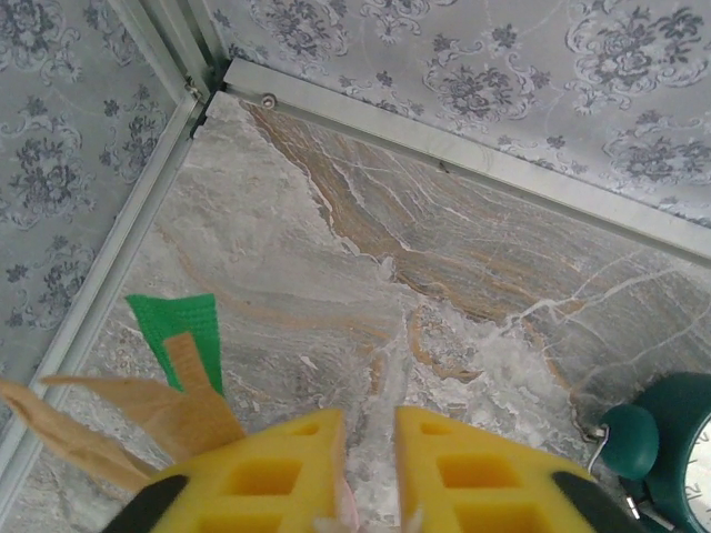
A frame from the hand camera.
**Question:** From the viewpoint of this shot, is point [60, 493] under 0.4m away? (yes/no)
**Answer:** yes

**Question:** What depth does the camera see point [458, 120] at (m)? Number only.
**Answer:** 0.291

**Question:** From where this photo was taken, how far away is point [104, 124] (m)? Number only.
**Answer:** 0.278

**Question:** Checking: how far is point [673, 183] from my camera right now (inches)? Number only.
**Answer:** 10.6

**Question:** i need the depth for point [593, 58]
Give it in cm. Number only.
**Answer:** 20.6

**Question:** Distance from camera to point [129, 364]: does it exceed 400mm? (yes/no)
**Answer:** no

